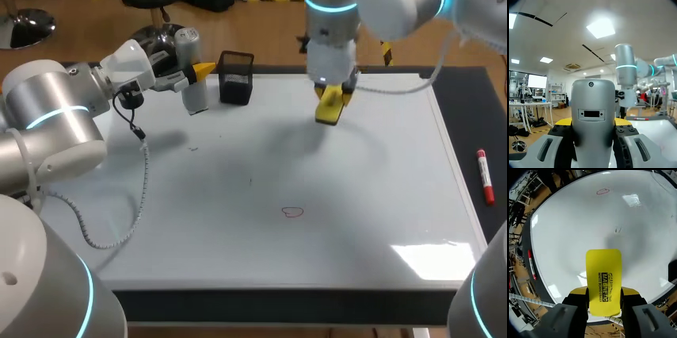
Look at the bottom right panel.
Input: Verify: the eraser near (x=603, y=272) has smaller depth from the camera than the point at (x=652, y=240). Write 1 for yes and 0 for no.
Output: 1
Input: quick q: the point at (x=553, y=276) under 0.5 m from the cam? Write 1 for yes and 0 for no.
Output: 1
Input: In terms of depth, which comes first from the camera: the point at (x=585, y=254) or the point at (x=591, y=293)?
Output: The point at (x=591, y=293)
Input: which is deeper the point at (x=628, y=290) or the point at (x=645, y=258)
Output: The point at (x=645, y=258)
Input: I need to know if the point at (x=583, y=284) is closer than 0.32 m to the camera. Write 1 for yes and 0 for no.
Output: 1
Input: What is the Euclidean distance between the eraser near (x=603, y=272) and the point at (x=652, y=240)? (Unit: meters) Roughly is fine.
Output: 0.17 m
